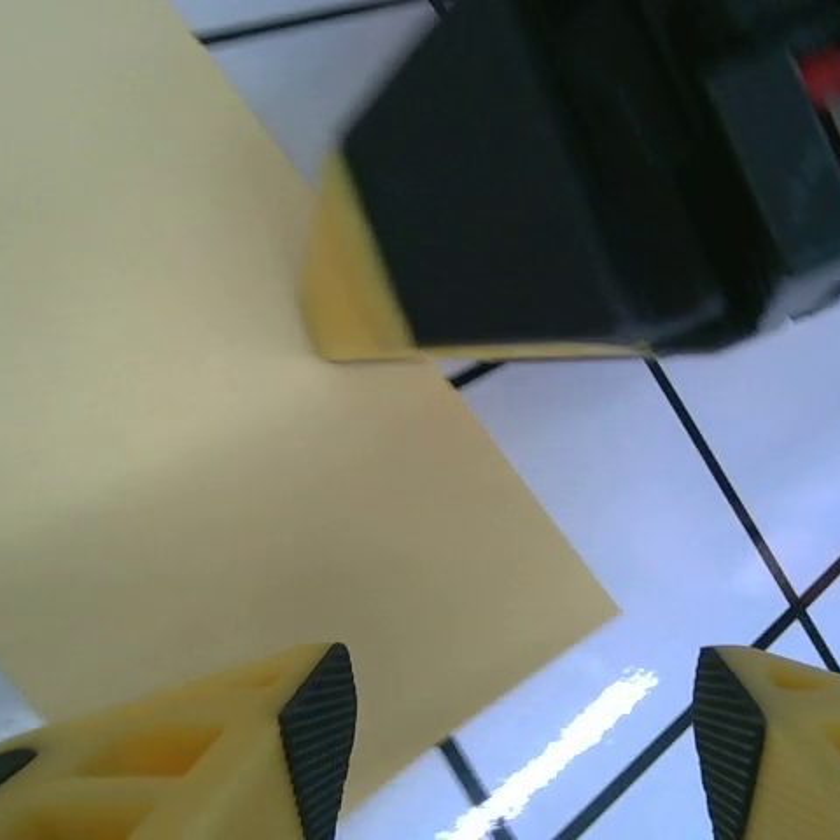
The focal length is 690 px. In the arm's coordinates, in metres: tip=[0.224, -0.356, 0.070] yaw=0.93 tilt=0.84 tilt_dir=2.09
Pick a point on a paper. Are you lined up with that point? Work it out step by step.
Paper: pixel (168, 403)
Going straight down, the gripper lands at: (404, 659)
Error right in the image ~ -0.052 m
Error up in the image ~ 0.051 m
Image right, in the arm's axes = (cos(yaw), sin(yaw)) = (cos(0.93), sin(0.93)) = (0.598, 0.802)
Image up, in the arm's axes = (-sin(yaw), cos(yaw)) = (-0.802, 0.598)
Move = error right * image right + error up * image up = -0.052 * (0.598, 0.802) + 0.051 * (-0.802, 0.598) = (-0.072, -0.011) m
Goal = tip + move = (0.224, -0.356) + (-0.072, -0.011) = (0.152, -0.367) m
Distance to move = sqrt((-0.072)**2 + (-0.011)**2) = 0.073 m
Lined up (within 0.02 m)? 0.073 >= 0.02, so no
